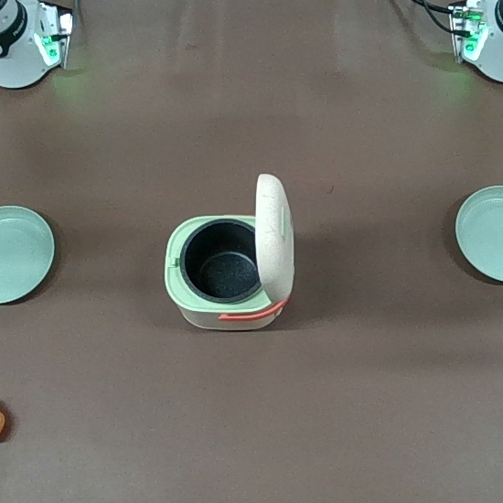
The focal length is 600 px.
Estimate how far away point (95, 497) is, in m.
1.003
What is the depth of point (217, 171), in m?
1.212
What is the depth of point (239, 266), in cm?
105.8
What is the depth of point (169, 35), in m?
1.336
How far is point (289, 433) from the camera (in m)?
1.029
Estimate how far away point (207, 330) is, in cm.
109.8
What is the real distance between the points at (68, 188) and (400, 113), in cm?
69.8
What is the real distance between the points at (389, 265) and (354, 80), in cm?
42.3
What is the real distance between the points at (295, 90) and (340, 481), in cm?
77.9
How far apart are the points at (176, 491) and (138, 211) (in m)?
0.525
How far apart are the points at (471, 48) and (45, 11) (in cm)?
91.9
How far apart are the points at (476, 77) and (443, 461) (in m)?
0.798
